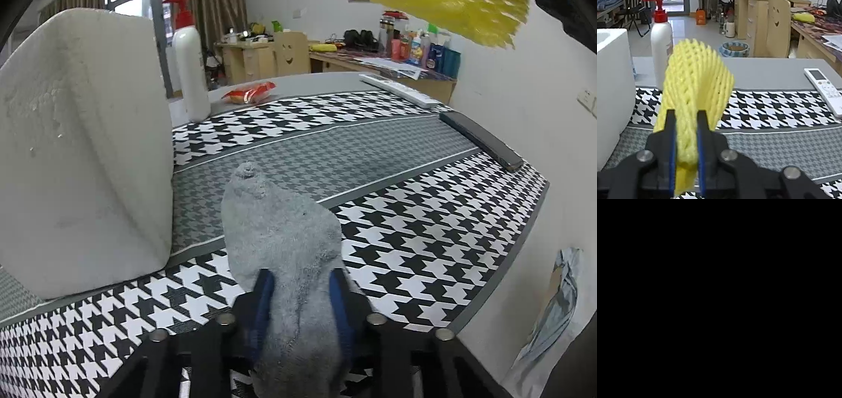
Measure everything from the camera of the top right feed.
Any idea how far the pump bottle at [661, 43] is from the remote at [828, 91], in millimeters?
~378 mm
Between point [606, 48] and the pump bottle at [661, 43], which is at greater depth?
The pump bottle at [661, 43]
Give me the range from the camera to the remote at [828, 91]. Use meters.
~0.424 m
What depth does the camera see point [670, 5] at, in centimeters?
~365.5 cm
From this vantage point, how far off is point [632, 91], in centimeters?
~34.3 cm
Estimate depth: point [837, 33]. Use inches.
~33.4 in
